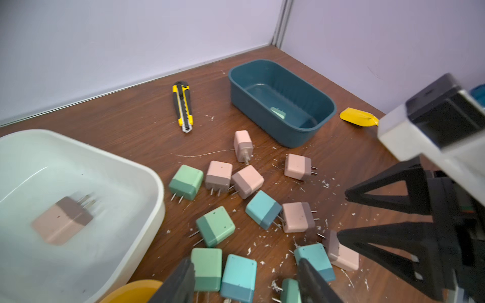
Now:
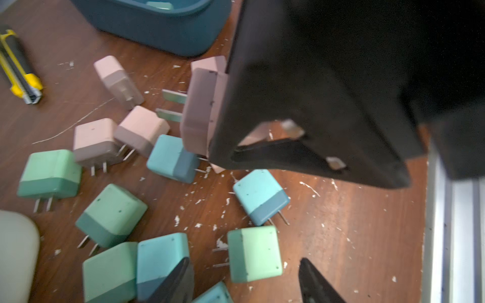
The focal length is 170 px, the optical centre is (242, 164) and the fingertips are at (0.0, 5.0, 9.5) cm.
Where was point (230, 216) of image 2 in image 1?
[286, 268]
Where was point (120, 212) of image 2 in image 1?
[224, 227]
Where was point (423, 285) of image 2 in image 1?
out of view
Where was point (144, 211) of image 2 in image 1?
[232, 234]
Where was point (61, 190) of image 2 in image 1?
[191, 194]
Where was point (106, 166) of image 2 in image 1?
[219, 193]
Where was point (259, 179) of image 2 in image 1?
[317, 252]
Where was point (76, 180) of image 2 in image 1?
[196, 191]
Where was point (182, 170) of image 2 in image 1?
[268, 220]
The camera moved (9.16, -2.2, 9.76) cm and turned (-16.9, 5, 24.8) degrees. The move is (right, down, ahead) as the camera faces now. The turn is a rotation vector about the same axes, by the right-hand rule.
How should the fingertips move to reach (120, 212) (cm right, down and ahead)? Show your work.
Same point in image 1: (224, 227)
Lens distortion: small
Corrected for the turn = (224, 227) rotated by (16.9, -5, -24.8) degrees = (227, 180)
Parallax in x = 227 - 120 = 107 px
Pixels from centre = 227 - 242 = -15 px
Depth = (focal length * move right - pixels from centre * move ahead) / parallax = (170 * 9.16 - (-15) * 9.76) / 107 = (1557.2 - (-146.4)) / 107 = 1703.6 / 107 = 15.9 cm
Right of the camera: about -11.5 cm
Down from the camera: about 4.2 cm
From the fingertips = (right, down, depth) - fingertips = (-11.5, 4.2, 15.9) - (0.0, 5.0, 9.5) = (-11.5, -0.8, 6.4) cm
If I closed now, would that point be between the fingertips? no
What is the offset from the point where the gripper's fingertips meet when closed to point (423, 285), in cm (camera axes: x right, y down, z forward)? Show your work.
Same point in image 1: out of view, so can't triangulate
Estimated depth: about 16.9 cm
Right of the camera: about 18.2 cm
Down from the camera: about 11.3 cm
From the fingertips = (right, down, depth) - fingertips = (18.2, 11.3, 16.9) - (0.0, 5.0, 9.5) = (18.2, 6.3, 7.4) cm
If I closed now, would that point be between the fingertips? no
